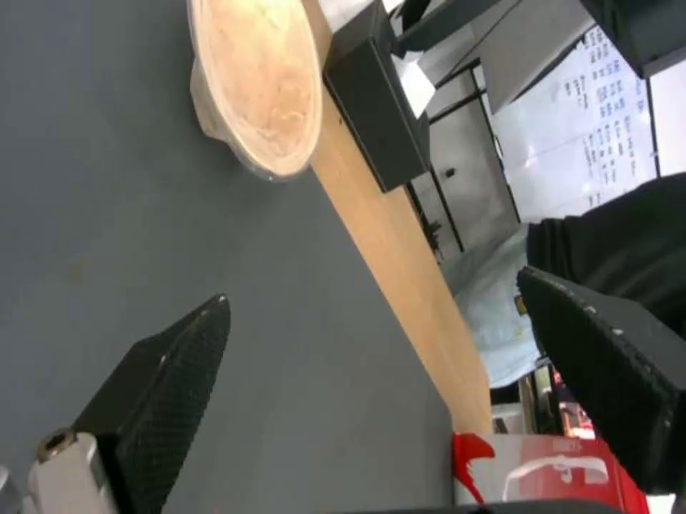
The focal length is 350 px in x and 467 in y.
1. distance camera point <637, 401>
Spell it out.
eight centimetres
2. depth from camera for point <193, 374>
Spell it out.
ten centimetres
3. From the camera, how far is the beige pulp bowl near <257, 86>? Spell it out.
thirty-five centimetres
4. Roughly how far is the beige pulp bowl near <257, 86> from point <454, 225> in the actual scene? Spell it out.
two hundred eighty-eight centimetres
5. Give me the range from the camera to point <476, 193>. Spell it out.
two hundred ninety centimetres
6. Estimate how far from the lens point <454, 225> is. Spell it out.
three hundred three centimetres
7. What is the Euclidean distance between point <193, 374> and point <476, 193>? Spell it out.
three hundred eight centimetres
